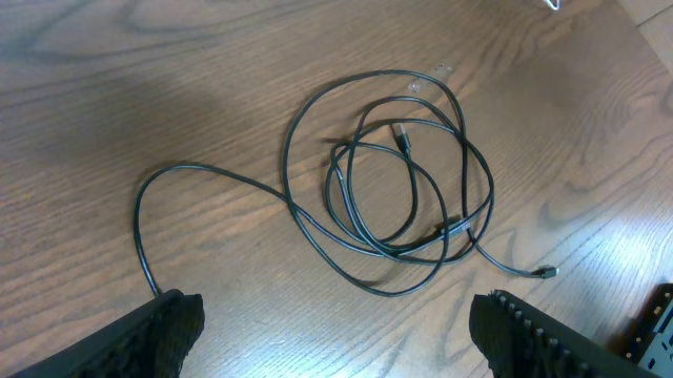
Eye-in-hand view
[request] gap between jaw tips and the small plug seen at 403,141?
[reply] 32.7 centimeters
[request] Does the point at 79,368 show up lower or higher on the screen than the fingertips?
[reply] lower
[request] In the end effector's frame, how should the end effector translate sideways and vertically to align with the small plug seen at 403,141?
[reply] right 7.5 centimeters, then down 5.3 centimeters
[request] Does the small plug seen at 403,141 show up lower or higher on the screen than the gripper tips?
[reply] higher
